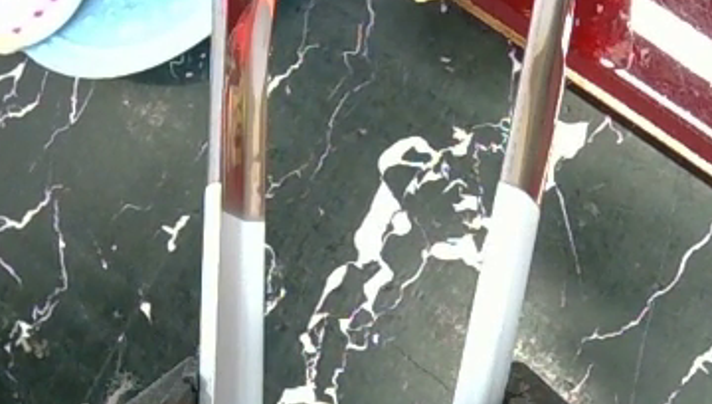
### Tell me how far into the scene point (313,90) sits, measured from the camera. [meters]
0.322 m.

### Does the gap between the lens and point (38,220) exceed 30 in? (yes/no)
No.

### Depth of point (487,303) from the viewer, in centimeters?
12.3 cm.

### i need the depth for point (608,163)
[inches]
11.4 in.

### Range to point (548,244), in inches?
11.7 in.

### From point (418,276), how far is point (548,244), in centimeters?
4.9 cm.

